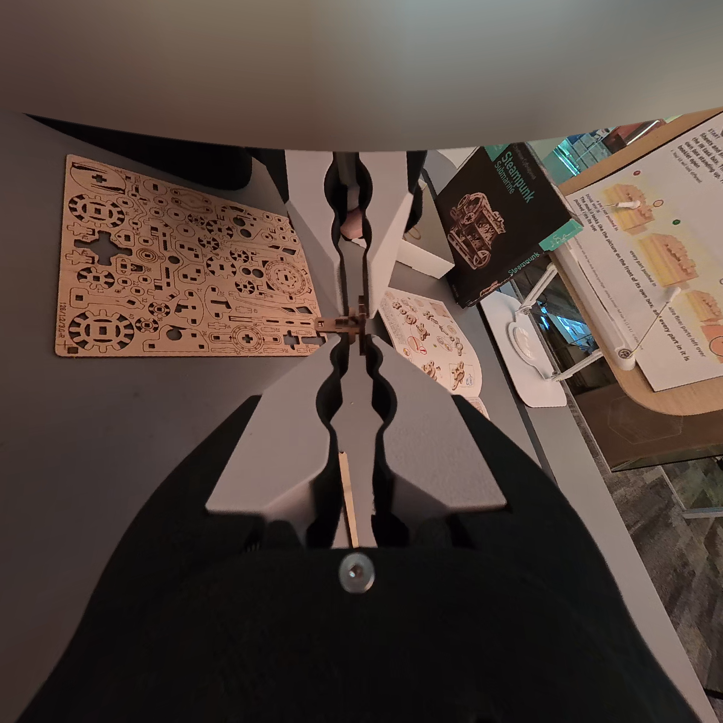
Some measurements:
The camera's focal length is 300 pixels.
> What's the camera-distance offset of the instruction booklet seen at <430, 336> beyond the laser-cut plywood sheet seen at <176, 266>, in m?
0.129 m.
> Give me the depth of the spot at pixel <126, 191>. [m]
0.235 m.
> how far apart the laser-cut plywood sheet seen at <176, 266> and the black kit box seen at <505, 222>
[m]
0.391 m.
> Relative to the spot at pixel <169, 479>, how far back does the black kit box seen at <505, 222> sit, in m?
0.334 m.
> If I'm looking through this camera, how far away is the spot at pixel <150, 305>, in m?
0.209 m.
> farther from camera: the spot at pixel <662, 238> or the thin wooden pin seen at <332, 324>?
The spot at pixel <662, 238>.
> i need the depth for the spot at pixel <52, 463>
[m]
0.151 m.
